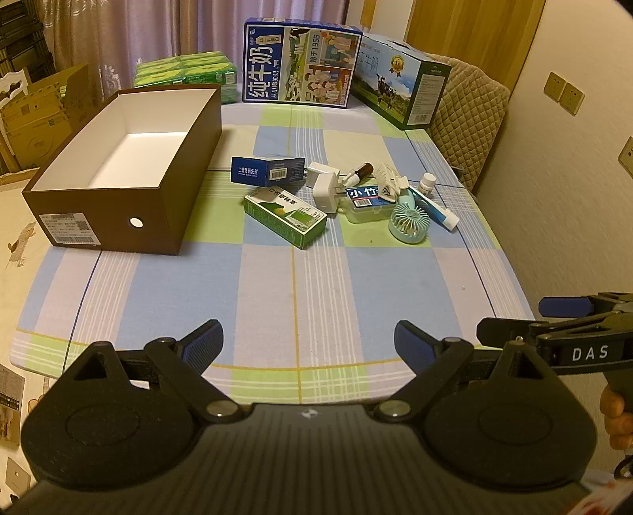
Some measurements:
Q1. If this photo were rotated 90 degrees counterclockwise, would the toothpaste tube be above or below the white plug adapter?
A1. Above.

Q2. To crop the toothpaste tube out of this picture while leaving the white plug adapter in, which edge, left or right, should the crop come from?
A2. Right.

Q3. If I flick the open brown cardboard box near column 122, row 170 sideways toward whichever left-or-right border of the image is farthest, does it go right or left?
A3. Right.

